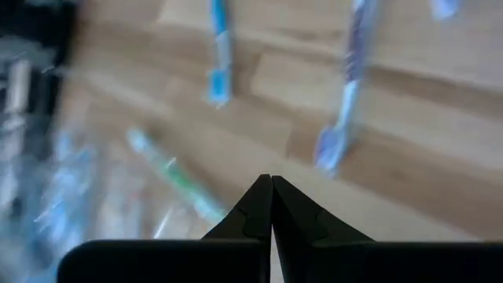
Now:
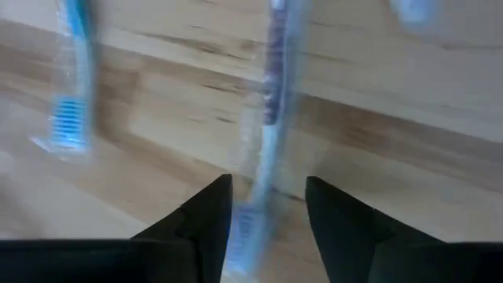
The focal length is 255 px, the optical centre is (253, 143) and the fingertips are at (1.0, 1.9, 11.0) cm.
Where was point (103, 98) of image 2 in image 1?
[237, 72]
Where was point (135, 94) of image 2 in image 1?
[258, 68]
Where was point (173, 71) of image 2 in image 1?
[284, 52]
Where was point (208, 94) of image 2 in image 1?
[307, 66]
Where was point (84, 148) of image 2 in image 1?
[228, 102]
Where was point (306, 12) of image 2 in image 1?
[376, 11]
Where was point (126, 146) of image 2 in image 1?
[252, 101]
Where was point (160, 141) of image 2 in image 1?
[275, 97]
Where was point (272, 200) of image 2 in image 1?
[349, 129]
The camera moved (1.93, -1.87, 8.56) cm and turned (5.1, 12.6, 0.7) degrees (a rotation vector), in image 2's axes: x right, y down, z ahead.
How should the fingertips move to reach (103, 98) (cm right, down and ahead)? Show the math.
Same point in image 1: (237, 72)
Lens distortion: small
Corrected for the turn = (237, 72) rotated by (-5.1, -12.6, -0.7) degrees = (179, 94)
Shift in x = 179 − 103 = 76 px
Pixels from centre = 179 − 253 = -74 px
Depth = (focal length × move right − pixels from centre × move ahead) ÷ shift = (255 × 1.93 − (-74) × 8.56) ÷ 76 = (492.15 − (-633.44)) ÷ 76 = 1125.59 ÷ 76 = 14.8 cm
Right of the camera = (x − centre x) × depth ÷ focal length = (103 − 253) × 14.8 ÷ 255 = -8.7 cm
Down from the camera = (y − centre y) × depth ÷ focal length = (98 − 143) × 14.8 ÷ 255 = -2.6 cm
Offset = (right, down, depth) − fingertips = (-8.7, -2.6, 14.8) − (1.0, 1.9, 11.0) = (-9.7, -4.5, 3.8) cm
Between the fingers? no
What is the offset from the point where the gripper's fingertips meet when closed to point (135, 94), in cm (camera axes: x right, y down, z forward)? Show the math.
Same point in image 1: (258, 68)
Lens distortion: small
Corrected for the turn = (258, 68) rotated by (-5.1, -12.6, -0.7) degrees = (201, 91)
Shift in x = 201 − 135 = 66 px
Pixels from centre = 201 − 253 = -52 px
Depth = (focal length × move right − pixels from centre × move ahead) ÷ shift = (255 × 1.93 − (-52) × 8.56) ÷ 66 = (492.15 − (-445.12)) ÷ 66 = 937.27 ÷ 66 = 14.2 cm
Right of the camera = (x − centre x) × depth ÷ focal length = (135 − 253) × 14.2 ÷ 255 = -6.6 cm
Down from the camera = (y − centre y) × depth ÷ focal length = (94 − 143) × 14.2 ÷ 255 = -2.7 cm
Offset = (right, down, depth) − fingertips = (-6.6, -2.7, 14.2) − (1.0, 1.9, 11.0) = (-7.6, -4.6, 3.2) cm
Between the fingers? no
